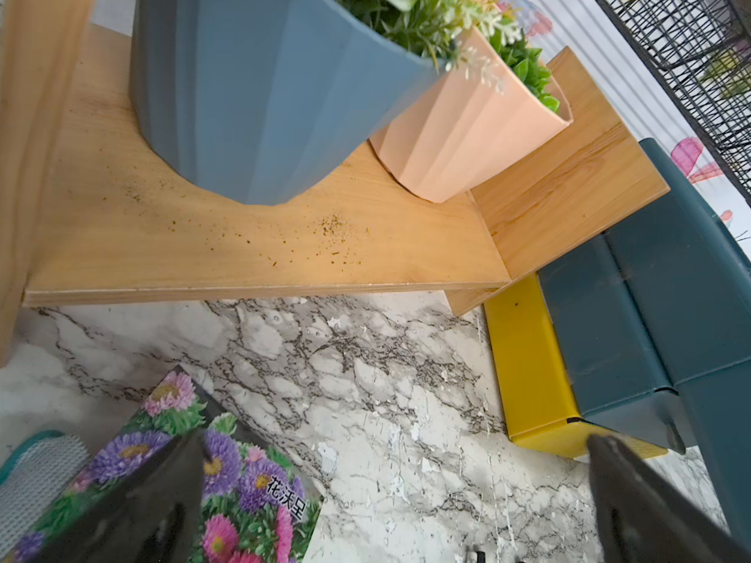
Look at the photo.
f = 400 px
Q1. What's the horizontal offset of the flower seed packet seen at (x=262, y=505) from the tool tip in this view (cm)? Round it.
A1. left by 7 centimeters

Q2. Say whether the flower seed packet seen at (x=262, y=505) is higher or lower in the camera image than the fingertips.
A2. lower

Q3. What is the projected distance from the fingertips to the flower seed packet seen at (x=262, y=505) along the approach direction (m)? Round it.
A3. 0.06 meters

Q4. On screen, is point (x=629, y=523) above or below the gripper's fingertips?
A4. below

